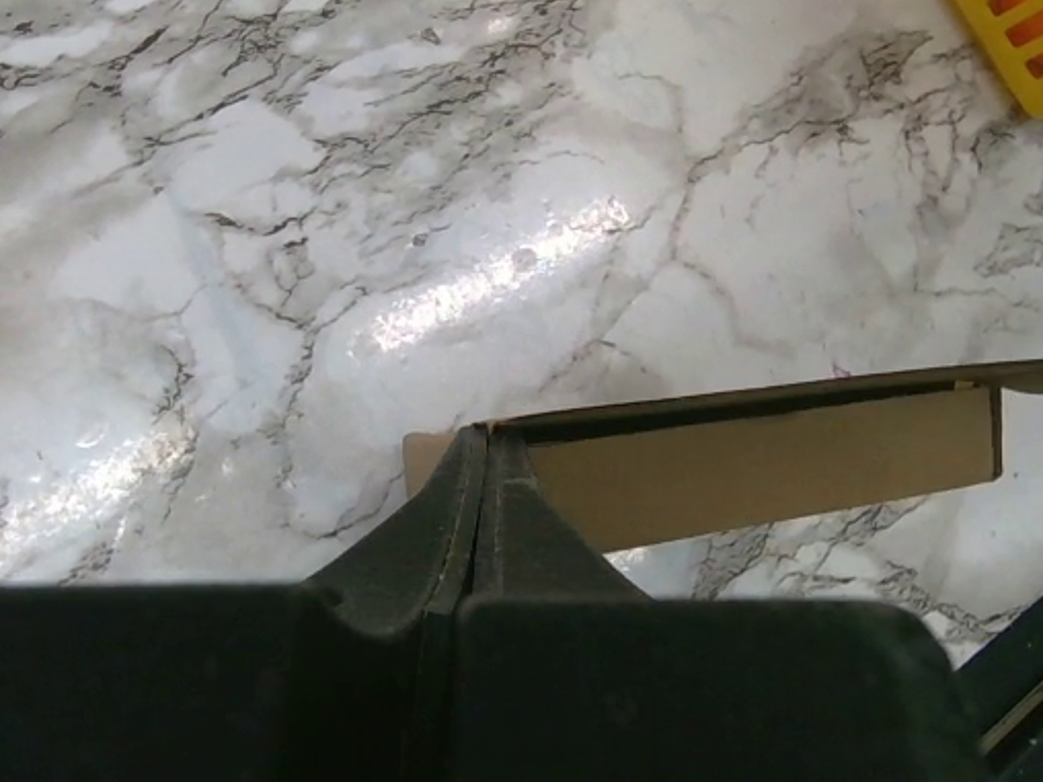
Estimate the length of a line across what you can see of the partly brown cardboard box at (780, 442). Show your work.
True size ≈ 2.8 cm
Edges: (774, 388), (790, 518)
Size in pixels = √((790 − 774)² + (518 − 388)²) = 131 px
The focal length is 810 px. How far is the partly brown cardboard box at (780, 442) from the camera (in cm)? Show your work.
Depth = focal length × true size ÷ size in pixels = 810 × 2.8 ÷ 131 = 17.3 cm
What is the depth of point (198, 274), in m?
0.230
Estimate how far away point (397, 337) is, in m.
0.243
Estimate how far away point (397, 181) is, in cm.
25.2
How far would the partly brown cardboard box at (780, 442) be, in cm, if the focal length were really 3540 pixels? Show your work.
Depth = focal length × true size ÷ size in pixels = 3540 × 2.8 ÷ 131 = 75.7 cm
